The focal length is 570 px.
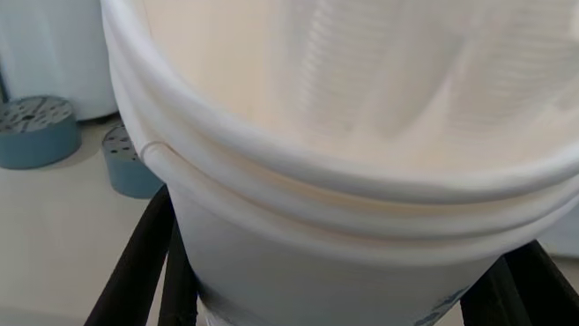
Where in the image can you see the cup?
[328,289]

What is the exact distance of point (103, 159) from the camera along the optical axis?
0.750 metres

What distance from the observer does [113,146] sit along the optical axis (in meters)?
0.675

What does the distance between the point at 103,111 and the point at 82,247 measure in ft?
0.941

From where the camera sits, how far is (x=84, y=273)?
558mm

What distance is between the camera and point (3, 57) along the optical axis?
31.43 inches

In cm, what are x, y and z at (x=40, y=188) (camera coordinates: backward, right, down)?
(-69.8, -30.5, 3.0)

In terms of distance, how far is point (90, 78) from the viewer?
803 millimetres

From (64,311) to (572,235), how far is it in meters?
0.474

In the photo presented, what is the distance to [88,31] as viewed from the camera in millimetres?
773

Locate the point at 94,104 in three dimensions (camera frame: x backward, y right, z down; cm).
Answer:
(-82.3, -27.7, -8.4)

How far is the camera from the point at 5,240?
60.8cm

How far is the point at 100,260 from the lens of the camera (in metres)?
0.575

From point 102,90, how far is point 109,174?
0.583ft
